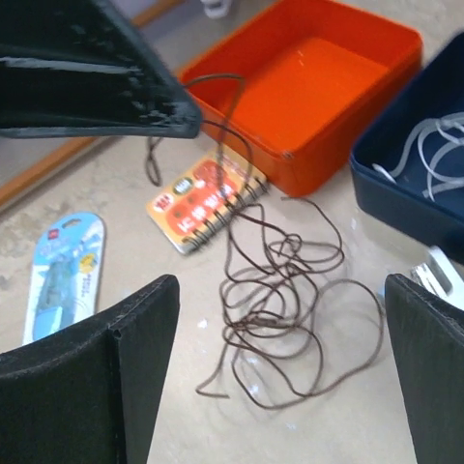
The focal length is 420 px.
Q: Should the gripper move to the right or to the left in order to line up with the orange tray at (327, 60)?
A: right
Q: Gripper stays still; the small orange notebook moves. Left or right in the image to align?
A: right
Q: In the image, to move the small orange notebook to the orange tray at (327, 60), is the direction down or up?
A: up
